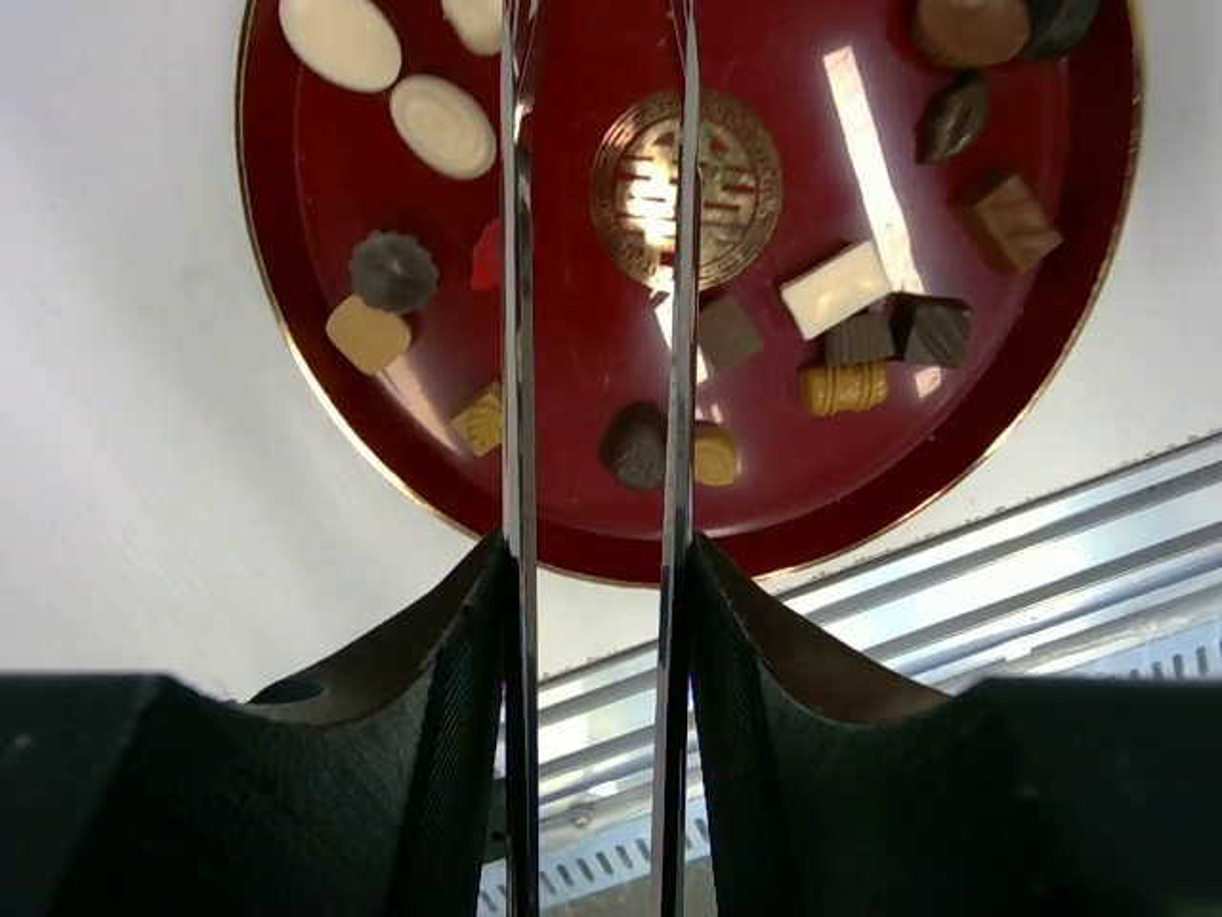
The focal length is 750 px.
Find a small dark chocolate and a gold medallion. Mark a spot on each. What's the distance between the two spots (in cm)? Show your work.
Small dark chocolate: at (930, 325), depth ≈ 27.7 cm
Gold medallion: at (634, 182), depth ≈ 27.1 cm
Difference across the image ≈ 12.1 cm
Depth difference = 27.7 - 27.1 = 0.6 cm
Distance = sqrt(difference across the image^2 + depth difference^2) = sqrt(12.1^2 + 0.6^2) = 12.1 cm
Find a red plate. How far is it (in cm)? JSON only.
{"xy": [821, 77], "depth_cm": 26.1}
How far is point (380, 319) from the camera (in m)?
0.274
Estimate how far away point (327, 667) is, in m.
0.084
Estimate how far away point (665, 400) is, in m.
0.300
